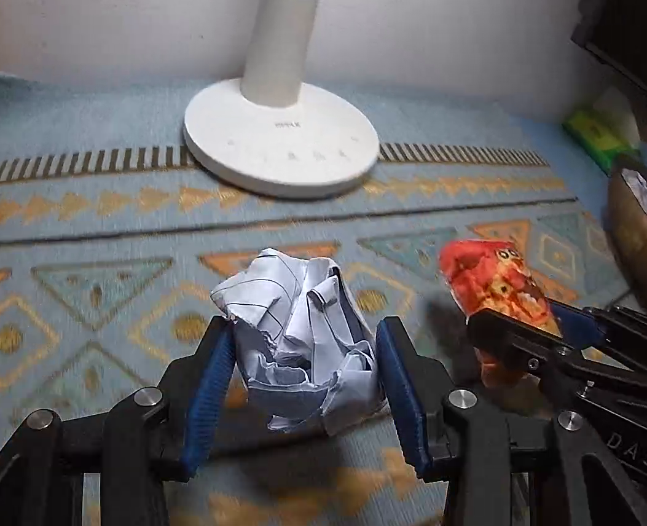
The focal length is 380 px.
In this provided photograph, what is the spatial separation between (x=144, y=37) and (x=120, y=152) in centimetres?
12.2

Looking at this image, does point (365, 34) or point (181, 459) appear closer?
point (181, 459)

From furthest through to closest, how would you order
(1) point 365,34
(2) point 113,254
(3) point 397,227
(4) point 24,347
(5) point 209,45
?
(1) point 365,34
(5) point 209,45
(3) point 397,227
(2) point 113,254
(4) point 24,347

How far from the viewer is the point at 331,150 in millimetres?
272

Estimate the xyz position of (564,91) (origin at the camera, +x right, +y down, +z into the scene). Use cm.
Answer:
(39.7, -26.5, 47.5)

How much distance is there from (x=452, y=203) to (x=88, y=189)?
0.277 m

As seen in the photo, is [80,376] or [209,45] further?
[209,45]

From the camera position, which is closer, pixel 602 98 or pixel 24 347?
pixel 24 347

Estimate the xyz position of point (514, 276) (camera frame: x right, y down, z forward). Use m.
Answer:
(0.097, 0.009, 0.175)

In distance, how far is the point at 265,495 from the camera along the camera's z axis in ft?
0.453

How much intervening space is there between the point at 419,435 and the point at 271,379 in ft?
0.164

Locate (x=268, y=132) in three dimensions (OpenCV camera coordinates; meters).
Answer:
(-0.041, -0.097, 0.269)

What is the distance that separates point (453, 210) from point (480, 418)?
0.799 ft

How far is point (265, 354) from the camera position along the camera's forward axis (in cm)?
11.0

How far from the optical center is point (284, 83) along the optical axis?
280 millimetres

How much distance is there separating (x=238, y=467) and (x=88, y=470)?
9.1 centimetres

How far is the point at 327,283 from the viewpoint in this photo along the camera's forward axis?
0.124m

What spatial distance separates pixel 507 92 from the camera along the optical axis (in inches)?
17.61

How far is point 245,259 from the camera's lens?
0.213m

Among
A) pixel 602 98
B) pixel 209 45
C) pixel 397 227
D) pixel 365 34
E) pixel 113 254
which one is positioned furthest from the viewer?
pixel 602 98

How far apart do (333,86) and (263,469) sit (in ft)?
1.167

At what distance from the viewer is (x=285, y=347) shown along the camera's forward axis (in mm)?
110

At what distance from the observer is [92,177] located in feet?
0.718
